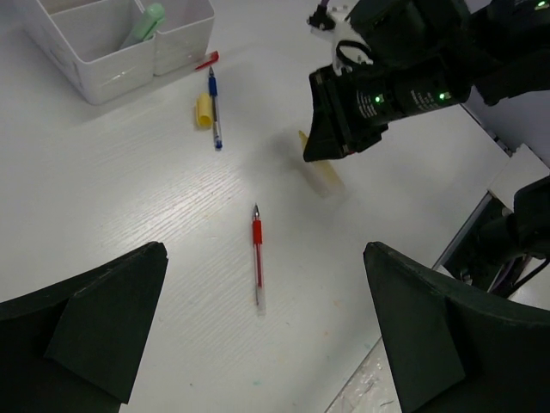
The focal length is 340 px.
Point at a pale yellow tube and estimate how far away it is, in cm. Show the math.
Location: (204, 115)
Opposite edges: (204, 93), (204, 127)
Size in pixels = 127 − 93 = 34 px
Real size ≈ 4.6 cm
Depth = focal length × real size / size in pixels = 340 × 4.6 / 34 = 46.0 cm
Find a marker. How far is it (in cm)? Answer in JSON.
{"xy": [151, 19], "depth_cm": 35.4}
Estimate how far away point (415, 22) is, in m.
0.245
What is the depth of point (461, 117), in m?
0.656
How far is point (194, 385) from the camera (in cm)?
33.0
